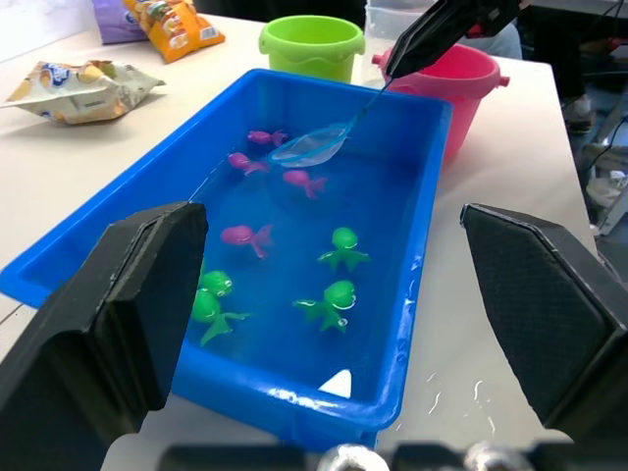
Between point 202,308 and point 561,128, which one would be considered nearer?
point 202,308

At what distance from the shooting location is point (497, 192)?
1.199 ft

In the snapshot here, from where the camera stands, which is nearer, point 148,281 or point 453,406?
point 148,281

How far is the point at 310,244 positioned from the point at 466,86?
0.172 metres

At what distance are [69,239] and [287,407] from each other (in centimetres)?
14.7

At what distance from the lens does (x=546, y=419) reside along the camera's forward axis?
2.67 inches

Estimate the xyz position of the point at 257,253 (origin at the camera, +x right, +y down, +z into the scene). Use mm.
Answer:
(-37, 11, 274)

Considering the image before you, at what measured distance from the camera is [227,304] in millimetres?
243

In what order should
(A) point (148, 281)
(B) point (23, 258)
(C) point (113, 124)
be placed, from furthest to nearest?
(C) point (113, 124)
(B) point (23, 258)
(A) point (148, 281)

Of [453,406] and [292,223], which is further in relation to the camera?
[292,223]

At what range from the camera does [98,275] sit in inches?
2.40

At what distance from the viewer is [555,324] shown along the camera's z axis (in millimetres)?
64

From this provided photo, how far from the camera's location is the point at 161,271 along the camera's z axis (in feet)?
0.218

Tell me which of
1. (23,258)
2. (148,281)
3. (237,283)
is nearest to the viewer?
(148,281)

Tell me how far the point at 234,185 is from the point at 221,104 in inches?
2.74

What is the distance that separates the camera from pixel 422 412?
0.202m

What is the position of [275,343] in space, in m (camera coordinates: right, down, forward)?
(-0.020, 0.060, 0.221)

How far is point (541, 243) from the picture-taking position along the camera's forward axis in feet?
0.226

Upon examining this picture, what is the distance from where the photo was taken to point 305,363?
211mm

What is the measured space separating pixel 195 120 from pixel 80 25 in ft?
1.930

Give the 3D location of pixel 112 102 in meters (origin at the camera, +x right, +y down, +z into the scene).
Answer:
(-0.212, -0.146, 0.411)

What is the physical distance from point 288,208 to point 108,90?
0.242 meters

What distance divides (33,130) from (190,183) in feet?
0.892
